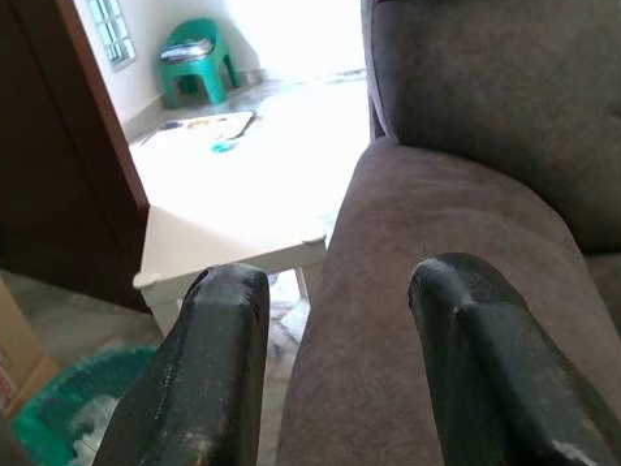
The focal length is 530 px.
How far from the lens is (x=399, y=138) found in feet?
2.258

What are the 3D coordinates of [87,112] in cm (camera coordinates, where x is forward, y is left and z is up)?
(105.5, 44.4, 24.1)

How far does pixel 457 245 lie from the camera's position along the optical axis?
46.8 centimetres

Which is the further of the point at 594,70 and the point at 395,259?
the point at 594,70

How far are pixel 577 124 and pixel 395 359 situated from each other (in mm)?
405

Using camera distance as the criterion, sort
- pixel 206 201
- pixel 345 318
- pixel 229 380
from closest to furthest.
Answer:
pixel 229 380
pixel 345 318
pixel 206 201

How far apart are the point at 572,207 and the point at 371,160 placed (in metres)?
0.247

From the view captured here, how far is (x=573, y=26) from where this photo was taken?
589 mm

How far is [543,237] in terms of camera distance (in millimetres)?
541

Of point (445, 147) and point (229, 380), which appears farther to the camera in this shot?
point (445, 147)

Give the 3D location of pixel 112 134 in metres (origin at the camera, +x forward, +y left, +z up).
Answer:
(1.071, 0.400, 0.200)

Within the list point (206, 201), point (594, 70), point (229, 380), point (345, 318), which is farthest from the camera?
point (206, 201)

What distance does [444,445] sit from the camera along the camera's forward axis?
0.290ft

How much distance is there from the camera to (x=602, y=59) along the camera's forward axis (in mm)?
586

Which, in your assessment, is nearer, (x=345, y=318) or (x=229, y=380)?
(x=229, y=380)

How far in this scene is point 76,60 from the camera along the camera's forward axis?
99.0 cm

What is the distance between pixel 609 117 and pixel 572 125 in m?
0.041

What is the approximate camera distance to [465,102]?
61.7cm

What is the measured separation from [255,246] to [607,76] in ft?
1.911

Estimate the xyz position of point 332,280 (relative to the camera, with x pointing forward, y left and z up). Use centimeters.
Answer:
(47.8, -2.0, -4.3)

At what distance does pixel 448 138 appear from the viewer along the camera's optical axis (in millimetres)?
642

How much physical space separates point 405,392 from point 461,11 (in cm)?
47.3

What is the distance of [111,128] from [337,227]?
26.47 inches
